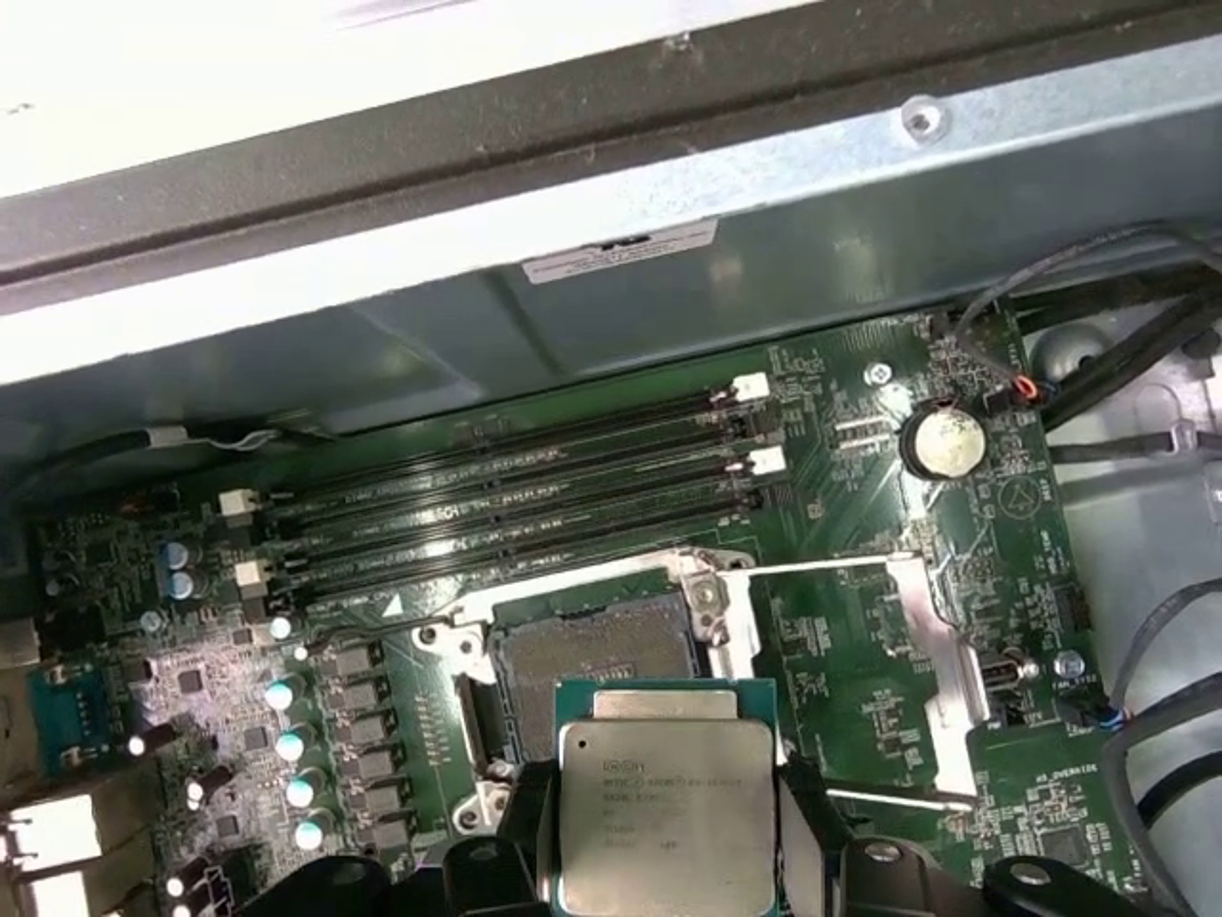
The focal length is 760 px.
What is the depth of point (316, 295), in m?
0.077
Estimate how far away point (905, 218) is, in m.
0.131
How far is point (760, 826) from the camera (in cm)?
14.5
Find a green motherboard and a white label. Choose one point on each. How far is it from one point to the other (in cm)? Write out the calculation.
Green motherboard: at (243, 574), depth ≈ 20.9 cm
White label: at (600, 262), depth ≈ 12.0 cm
Gap in the image plane ≈ 11.8 cm
Depth gap = 20.9 - 12.0 = 8.9 cm
Total distance = √(gap in the image plane² + depth gap²) = √(11.8² + 8.9²) = 14.8 cm
